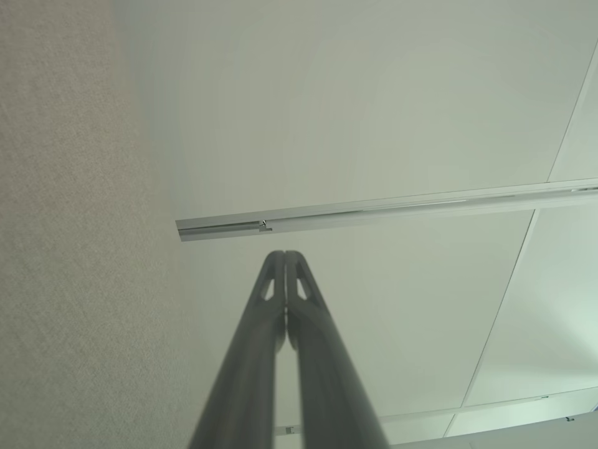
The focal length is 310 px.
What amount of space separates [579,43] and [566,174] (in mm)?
280

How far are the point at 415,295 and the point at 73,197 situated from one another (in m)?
0.758

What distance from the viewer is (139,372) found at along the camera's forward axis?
0.892 feet

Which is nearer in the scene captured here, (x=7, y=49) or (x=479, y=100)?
(x=7, y=49)

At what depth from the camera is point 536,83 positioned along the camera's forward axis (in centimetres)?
50.2

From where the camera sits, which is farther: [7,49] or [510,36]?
[510,36]

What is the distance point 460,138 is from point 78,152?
57.0cm

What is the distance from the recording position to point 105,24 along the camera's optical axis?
10.94 inches

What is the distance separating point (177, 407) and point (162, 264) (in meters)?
0.167

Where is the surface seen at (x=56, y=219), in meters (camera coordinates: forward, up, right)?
(0.187, 0.003, -0.154)

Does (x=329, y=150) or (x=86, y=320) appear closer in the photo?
(x=86, y=320)

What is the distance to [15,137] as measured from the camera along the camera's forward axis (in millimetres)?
160

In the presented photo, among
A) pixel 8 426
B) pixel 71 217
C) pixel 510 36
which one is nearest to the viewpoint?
pixel 8 426

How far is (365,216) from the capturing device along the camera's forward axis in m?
0.659

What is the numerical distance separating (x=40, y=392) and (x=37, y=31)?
222 millimetres

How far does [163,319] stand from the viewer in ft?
1.116

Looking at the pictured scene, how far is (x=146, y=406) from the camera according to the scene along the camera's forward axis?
0.906ft

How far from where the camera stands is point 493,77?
488mm

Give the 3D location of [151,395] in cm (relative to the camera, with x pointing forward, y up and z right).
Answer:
(29.0, -16.5, -14.2)

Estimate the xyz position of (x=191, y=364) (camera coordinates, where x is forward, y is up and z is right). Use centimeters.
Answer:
(42.1, -19.4, -14.8)

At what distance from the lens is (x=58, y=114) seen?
0.196 m

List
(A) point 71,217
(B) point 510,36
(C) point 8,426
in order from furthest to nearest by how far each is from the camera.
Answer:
(B) point 510,36, (A) point 71,217, (C) point 8,426

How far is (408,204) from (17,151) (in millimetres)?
606
